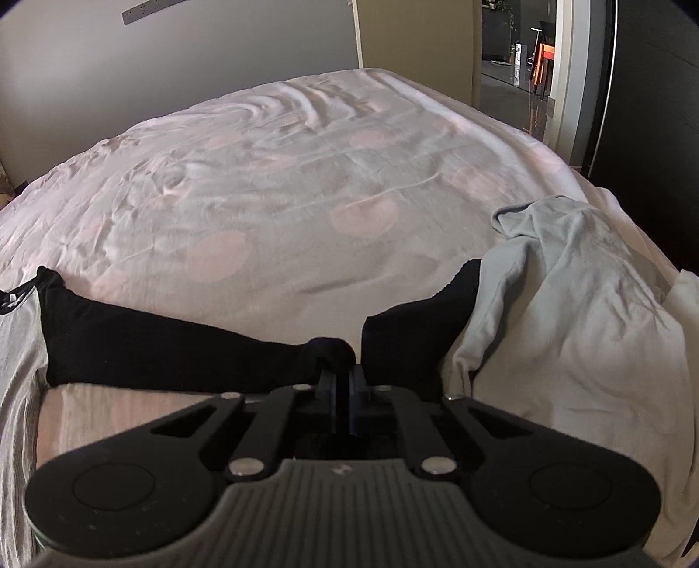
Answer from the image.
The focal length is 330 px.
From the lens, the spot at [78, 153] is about 1345 mm away.
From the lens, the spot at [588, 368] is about 142 mm away.
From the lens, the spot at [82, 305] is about 274 mm away.
